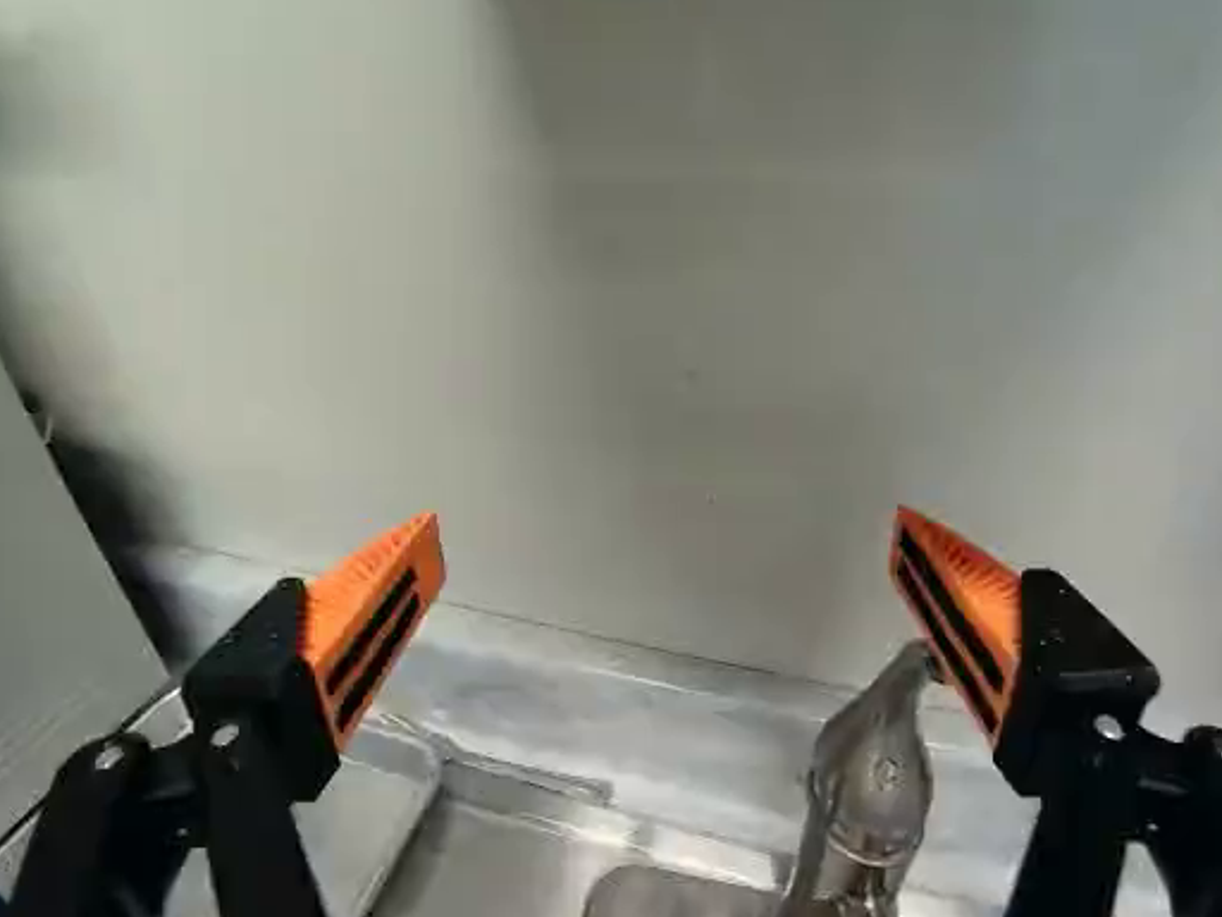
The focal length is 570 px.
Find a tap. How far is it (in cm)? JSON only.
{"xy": [869, 765], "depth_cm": 22.2}
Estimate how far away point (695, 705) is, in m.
0.36
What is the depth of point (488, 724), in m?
0.41
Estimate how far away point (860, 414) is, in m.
0.28
